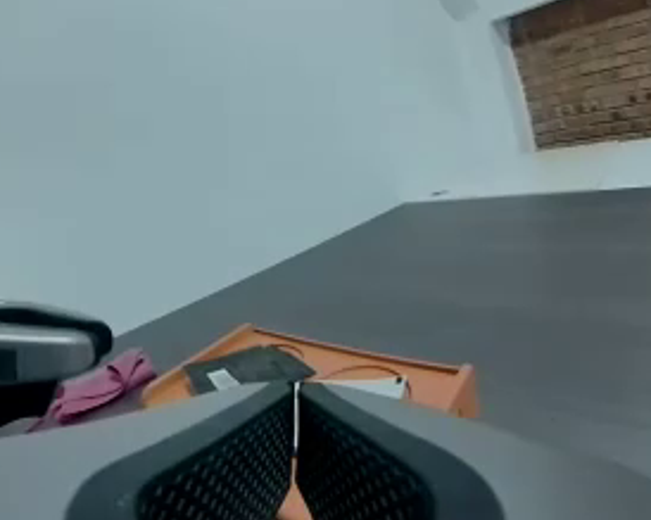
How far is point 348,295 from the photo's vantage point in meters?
0.596

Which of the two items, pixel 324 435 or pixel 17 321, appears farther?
pixel 17 321

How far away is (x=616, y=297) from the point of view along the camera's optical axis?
1.198ft

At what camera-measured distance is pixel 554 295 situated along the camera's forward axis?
1.373 ft

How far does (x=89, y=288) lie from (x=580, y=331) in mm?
767

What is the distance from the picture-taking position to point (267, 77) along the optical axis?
819 mm

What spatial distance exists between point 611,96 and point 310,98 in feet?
4.507

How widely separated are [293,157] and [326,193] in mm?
139

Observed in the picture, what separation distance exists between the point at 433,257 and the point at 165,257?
21.01 inches

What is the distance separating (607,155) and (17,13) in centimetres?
166.2

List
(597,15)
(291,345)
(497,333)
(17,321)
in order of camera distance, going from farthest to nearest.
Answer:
1. (597,15)
2. (497,333)
3. (291,345)
4. (17,321)

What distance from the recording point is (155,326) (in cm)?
65.3

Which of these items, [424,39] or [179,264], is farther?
[424,39]

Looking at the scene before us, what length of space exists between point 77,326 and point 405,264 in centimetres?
54.8

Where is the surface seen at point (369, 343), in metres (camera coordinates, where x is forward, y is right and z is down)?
(0.446, 0.055, 0.104)

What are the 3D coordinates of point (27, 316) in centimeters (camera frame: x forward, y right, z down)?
(21.7, -21.9, 4.8)

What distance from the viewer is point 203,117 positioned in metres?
0.726

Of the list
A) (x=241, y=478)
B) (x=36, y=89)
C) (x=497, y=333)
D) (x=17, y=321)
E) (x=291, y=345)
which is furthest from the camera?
(x=36, y=89)

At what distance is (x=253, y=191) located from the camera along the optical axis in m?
0.821

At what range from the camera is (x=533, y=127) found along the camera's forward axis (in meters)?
1.567

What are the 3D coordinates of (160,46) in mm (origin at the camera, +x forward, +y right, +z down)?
(644, -357, -458)

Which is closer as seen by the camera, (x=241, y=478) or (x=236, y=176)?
(x=241, y=478)

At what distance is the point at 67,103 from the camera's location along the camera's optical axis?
544mm
